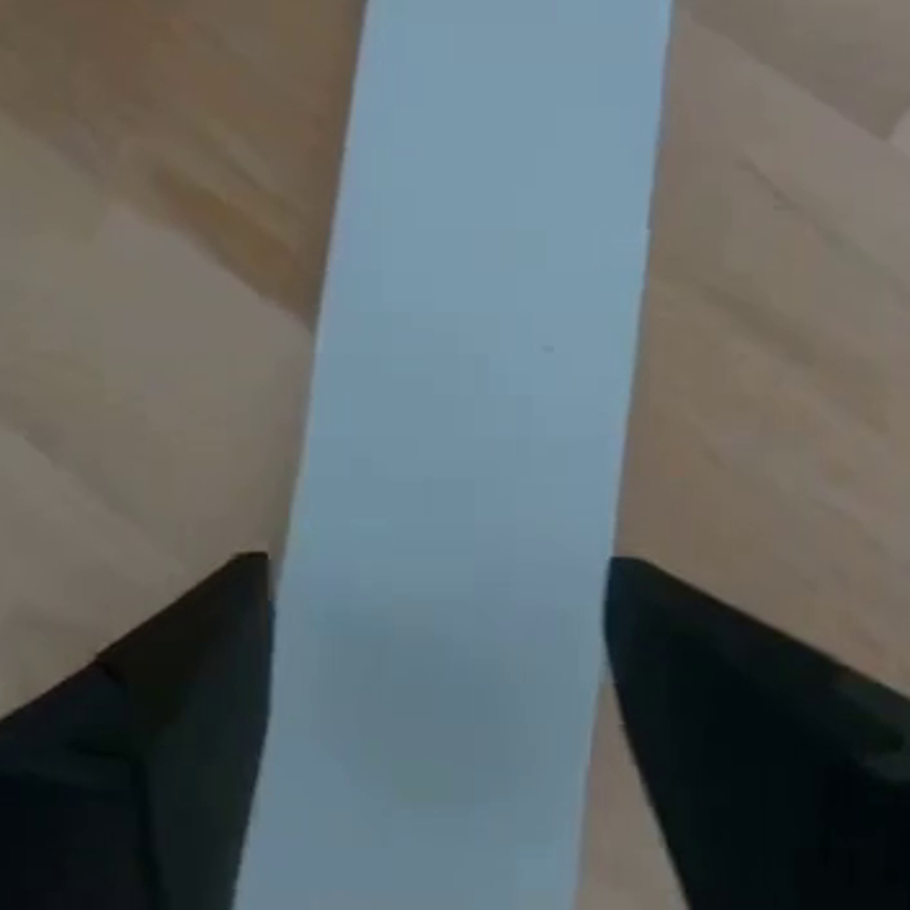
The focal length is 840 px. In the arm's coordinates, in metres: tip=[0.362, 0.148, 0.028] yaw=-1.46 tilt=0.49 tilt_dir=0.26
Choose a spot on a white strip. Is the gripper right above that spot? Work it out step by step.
White strip: pixel (449, 540)
Spot straight below the gripper: (433, 584)
Error right in the picture ≈ 0.002 m
Error up in the picture ≈ 0.008 m
Picture right, in the arm's axes = (cos(yaw), sin(yaw)) = (cos(-1.46), sin(-1.46)) = (0.111, -0.994)
Picture up, in the arm's axes = (-sin(yaw), cos(yaw)) = (0.994, 0.111)
Move = error right · picture right + error up · picture up = 0.002 · (0.111, -0.994) + 0.008 · (0.994, 0.111) = (0.008, -0.001) m
Goal = tip + move = (0.362, 0.148) + (0.008, -0.001) = (0.370, 0.147) m
Length of the move = √(0.008² + (-0.001)²) = 0.008 m
Lined up (within 0.02 m)? 0.008 < 0.02, so yes
